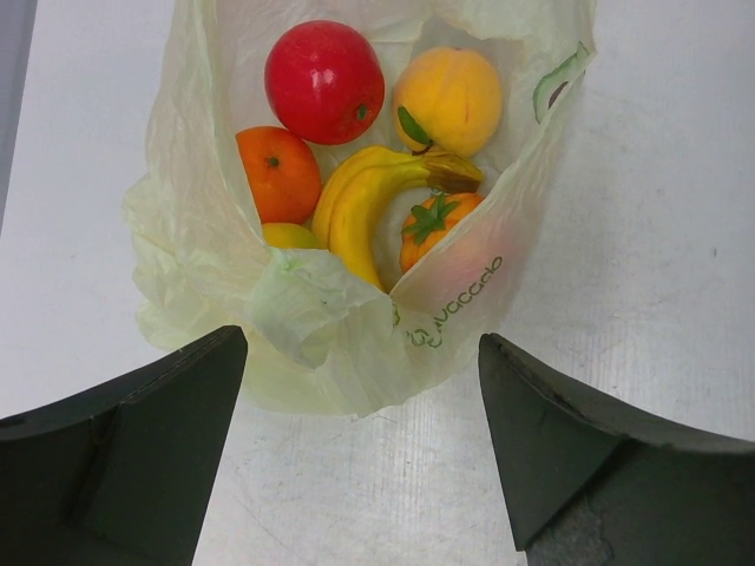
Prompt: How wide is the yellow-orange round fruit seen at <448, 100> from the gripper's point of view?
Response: 0.076 meters.

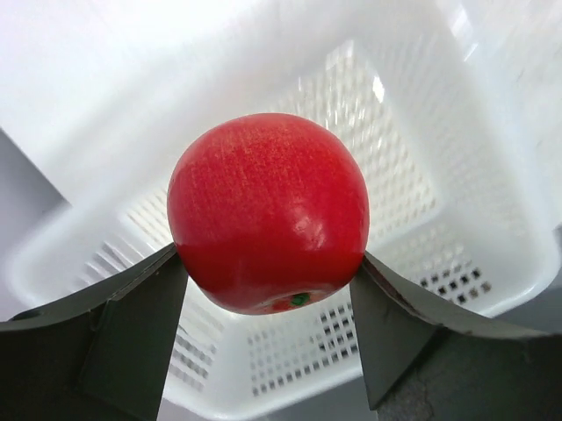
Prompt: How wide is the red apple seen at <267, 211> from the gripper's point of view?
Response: 0.069 meters.

